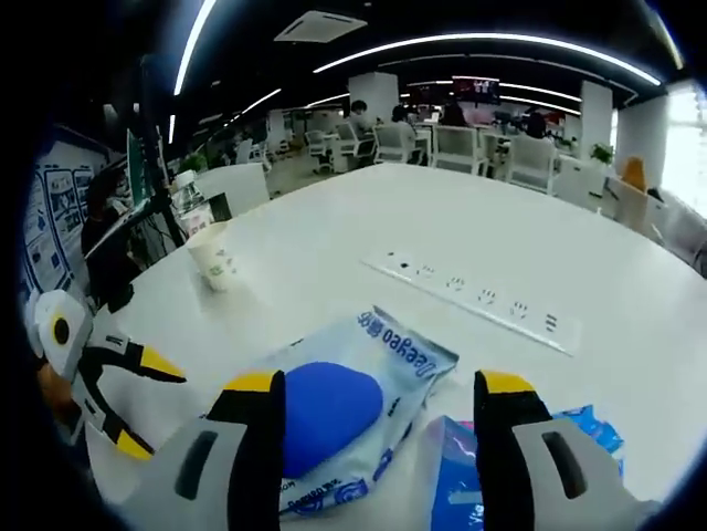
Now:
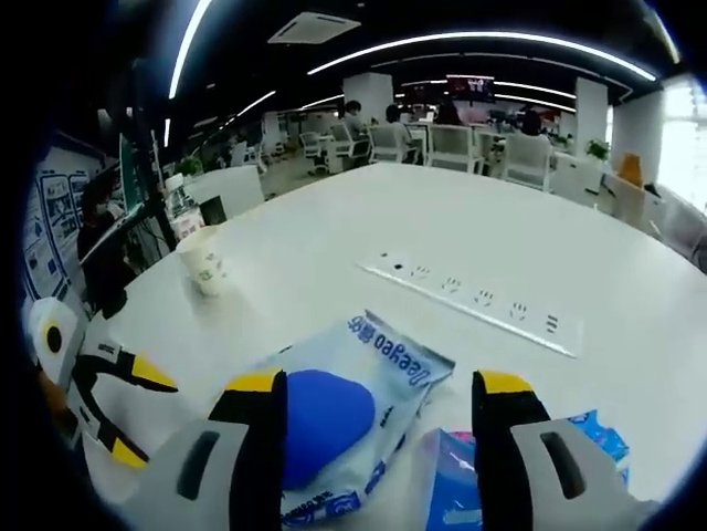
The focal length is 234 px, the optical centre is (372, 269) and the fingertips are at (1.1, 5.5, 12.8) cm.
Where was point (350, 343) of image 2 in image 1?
[359, 337]
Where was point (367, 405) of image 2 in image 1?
[375, 396]
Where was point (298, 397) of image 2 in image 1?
[306, 390]
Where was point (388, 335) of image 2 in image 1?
[395, 330]
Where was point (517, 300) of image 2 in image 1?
[518, 299]
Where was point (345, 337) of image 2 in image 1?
[354, 332]
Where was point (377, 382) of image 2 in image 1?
[385, 374]
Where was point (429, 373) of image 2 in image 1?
[435, 366]
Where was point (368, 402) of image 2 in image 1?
[376, 392]
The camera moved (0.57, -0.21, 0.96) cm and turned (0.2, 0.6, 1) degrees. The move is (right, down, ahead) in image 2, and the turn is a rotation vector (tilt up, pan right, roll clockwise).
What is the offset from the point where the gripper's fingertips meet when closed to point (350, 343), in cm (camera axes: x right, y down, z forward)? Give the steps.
Same point in image 1: (359, 337)
Lens distortion: small
With the camera's turn undone = (359, 337) rotated by (-0.2, -0.6, -1) degrees = (358, 338)
Shift in x = 358 - 350 = 8 px, too small to triangulate
Depth by eye ~ 19.0 cm
Right of the camera ~ -1.8 cm
Down from the camera ~ 6.2 cm
From the fingertips = (right, down, depth) - fingertips = (-1.8, 6.2, 19.0) - (1.1, 5.5, 12.8) = (-2.9, 0.7, 6.2) cm
Between the fingers? no
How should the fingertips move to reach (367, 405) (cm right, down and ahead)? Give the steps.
Same point in image 1: (375, 396)
Lens distortion: too large to triangulate
Depth by eye ~ 14.6 cm
Right of the camera ~ -0.4 cm
Down from the camera ~ 9.6 cm
From the fingertips = (right, down, depth) - fingertips = (-0.4, 9.6, 14.6) - (1.1, 5.5, 12.8) = (-1.5, 4.1, 1.8) cm
Between the fingers? no
